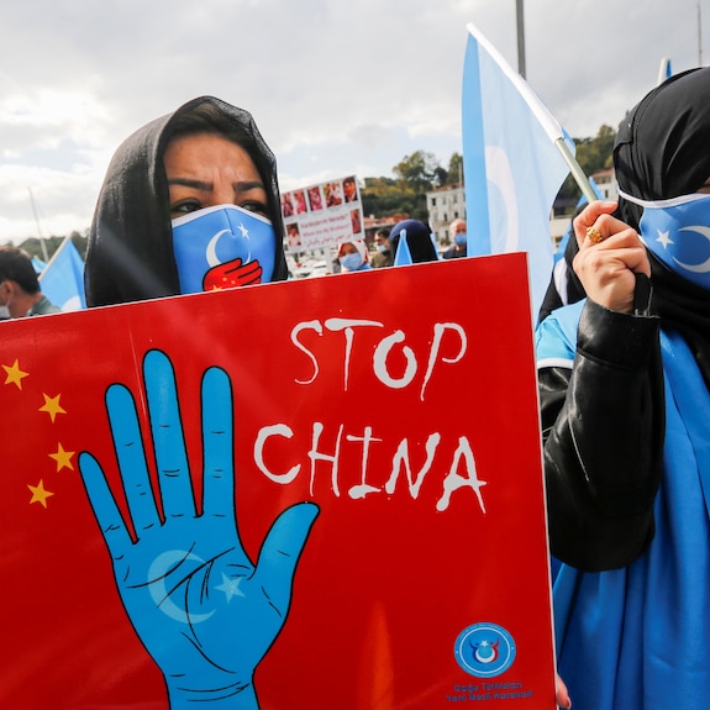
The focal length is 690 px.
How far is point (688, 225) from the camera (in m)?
0.675
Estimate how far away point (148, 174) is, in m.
0.731
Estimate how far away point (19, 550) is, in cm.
56.5
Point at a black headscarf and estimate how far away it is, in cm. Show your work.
Pixel: (147, 205)
Edges: (88, 301), (241, 109)
Size in the image = √((241 − 88)² + (301 − 109)²) = 246 px
Actual size ≈ 26.8 cm
Distance from the camera = focal length × actual size / size in the image = 690 × 26.8 / 246 = 75.2 cm
